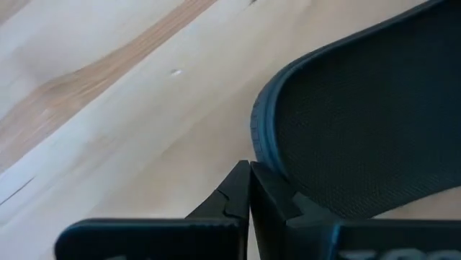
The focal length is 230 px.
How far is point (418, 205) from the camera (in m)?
0.131
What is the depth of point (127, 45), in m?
0.119
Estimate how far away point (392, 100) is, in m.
0.126
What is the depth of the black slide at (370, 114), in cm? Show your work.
Physical size: about 9.5 cm
Edge pixels: (344, 39), (403, 205)
Apparent size = sqrt((403 - 344)^2 + (205 - 39)^2) = 176 px
Depth = focal length * physical size / apparent size = 230 * 9.5 / 176 = 12.4 cm
